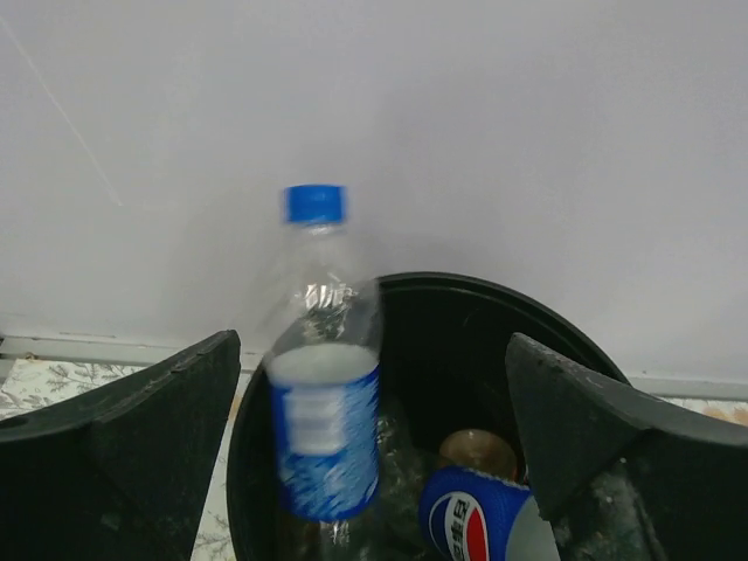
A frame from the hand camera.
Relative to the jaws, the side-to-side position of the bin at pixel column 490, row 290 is 7.8 centimetres to the right.
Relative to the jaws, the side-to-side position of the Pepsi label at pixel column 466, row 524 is 5.3 centimetres to the right.
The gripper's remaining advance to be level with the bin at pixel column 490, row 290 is 11.3 centimetres.
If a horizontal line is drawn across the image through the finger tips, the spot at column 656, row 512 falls below it.
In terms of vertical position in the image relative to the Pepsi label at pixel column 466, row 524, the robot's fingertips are further up.
